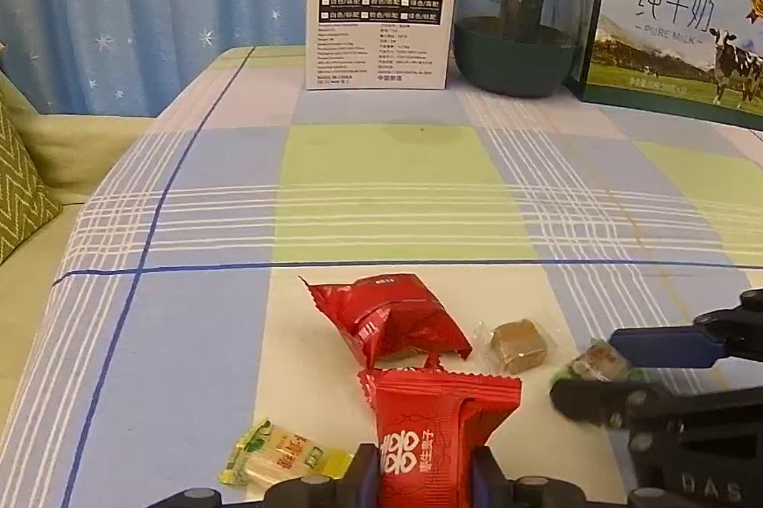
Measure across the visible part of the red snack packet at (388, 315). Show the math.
Physical size ≈ 3.4 cm
Endpoints: (384, 275), (392, 355)
Size in the image = √((392 - 384)² + (355 - 275)²) = 80 px
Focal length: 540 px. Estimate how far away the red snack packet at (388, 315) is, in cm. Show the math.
Distance = focal length · physical size / size in the image = 540 · 3.4 / 80 = 22.9 cm
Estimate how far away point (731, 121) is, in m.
0.518
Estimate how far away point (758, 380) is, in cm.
24.4
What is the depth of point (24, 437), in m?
0.183
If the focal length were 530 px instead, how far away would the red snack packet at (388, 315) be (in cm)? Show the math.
Distance = focal length · physical size / size in the image = 530 · 3.4 / 80 = 22.5 cm
